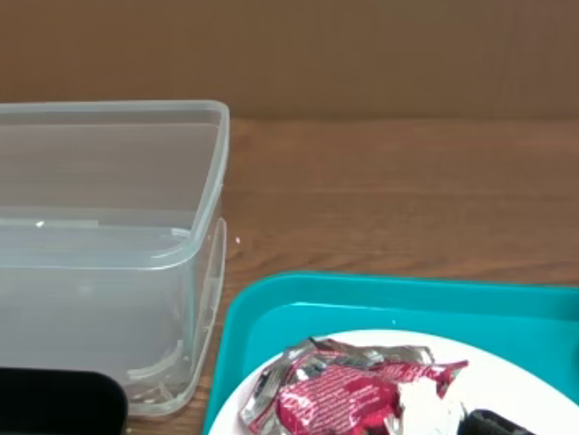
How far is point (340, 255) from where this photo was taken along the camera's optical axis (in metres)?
0.40

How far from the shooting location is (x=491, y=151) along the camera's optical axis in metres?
0.55

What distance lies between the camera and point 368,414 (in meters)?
0.21

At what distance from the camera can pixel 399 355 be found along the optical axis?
275mm

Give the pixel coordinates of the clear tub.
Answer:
(7, 227)

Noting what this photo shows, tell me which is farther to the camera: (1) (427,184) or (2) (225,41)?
(2) (225,41)

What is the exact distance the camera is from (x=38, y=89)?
2.024ft

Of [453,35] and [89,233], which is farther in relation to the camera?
[453,35]

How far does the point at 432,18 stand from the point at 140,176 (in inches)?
13.62

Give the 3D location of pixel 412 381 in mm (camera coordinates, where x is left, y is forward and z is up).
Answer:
(-49, 223, -67)

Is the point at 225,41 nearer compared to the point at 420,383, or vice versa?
the point at 420,383

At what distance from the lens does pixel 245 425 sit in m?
0.26

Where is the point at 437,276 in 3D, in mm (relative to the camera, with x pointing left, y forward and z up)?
(-100, 387, -41)

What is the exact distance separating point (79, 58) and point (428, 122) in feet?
1.31

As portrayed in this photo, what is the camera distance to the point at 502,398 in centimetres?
28.3

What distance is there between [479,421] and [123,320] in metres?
0.19

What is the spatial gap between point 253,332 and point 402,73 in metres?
0.38

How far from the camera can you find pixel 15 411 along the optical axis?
0.824 ft
